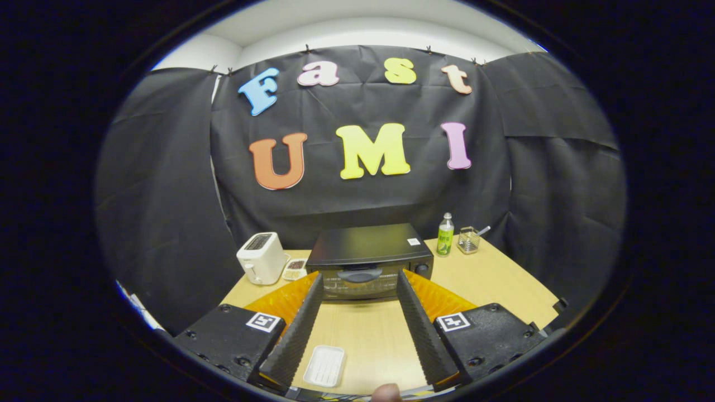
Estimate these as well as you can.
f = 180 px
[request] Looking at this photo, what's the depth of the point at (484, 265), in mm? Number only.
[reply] 537
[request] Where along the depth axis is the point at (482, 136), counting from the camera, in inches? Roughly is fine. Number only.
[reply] 32
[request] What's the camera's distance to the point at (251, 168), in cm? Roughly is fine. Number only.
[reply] 80
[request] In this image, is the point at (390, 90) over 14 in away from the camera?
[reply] Yes.
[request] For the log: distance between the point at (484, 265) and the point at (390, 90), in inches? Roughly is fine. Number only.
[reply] 42
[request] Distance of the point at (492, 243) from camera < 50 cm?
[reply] No.
